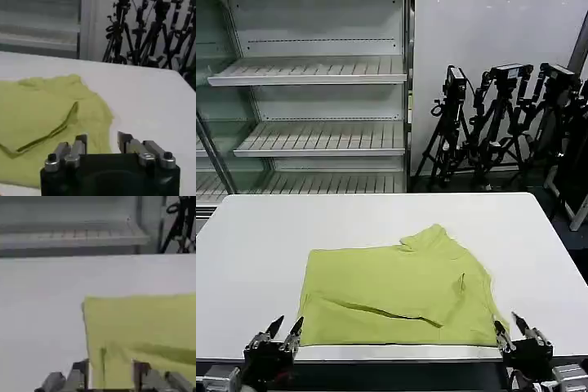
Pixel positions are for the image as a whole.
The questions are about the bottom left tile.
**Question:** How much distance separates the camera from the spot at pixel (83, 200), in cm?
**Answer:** about 141.6 cm

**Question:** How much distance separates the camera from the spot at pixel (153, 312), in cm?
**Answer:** about 43.4 cm

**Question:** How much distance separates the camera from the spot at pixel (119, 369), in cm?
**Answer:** about 30.6 cm

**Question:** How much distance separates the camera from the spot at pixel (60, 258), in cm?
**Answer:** about 70.9 cm

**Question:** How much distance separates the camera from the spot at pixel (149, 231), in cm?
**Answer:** about 115.9 cm

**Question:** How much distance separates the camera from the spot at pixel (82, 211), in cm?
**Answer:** about 144.0 cm

